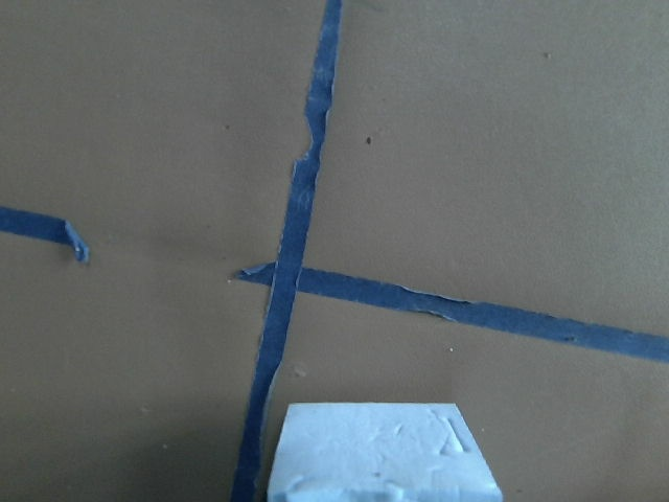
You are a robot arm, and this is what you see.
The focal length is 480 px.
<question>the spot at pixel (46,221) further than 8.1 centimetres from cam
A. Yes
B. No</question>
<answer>A. Yes</answer>
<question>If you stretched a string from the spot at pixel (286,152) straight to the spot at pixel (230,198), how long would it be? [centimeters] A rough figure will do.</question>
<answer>3 centimetres</answer>
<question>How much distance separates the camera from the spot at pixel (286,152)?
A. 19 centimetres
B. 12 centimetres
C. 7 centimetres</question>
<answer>A. 19 centimetres</answer>
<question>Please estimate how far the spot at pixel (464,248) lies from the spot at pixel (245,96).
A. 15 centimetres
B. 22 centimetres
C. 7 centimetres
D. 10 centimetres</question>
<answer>D. 10 centimetres</answer>
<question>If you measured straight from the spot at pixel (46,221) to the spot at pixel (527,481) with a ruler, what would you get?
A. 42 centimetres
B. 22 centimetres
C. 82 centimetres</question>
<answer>B. 22 centimetres</answer>
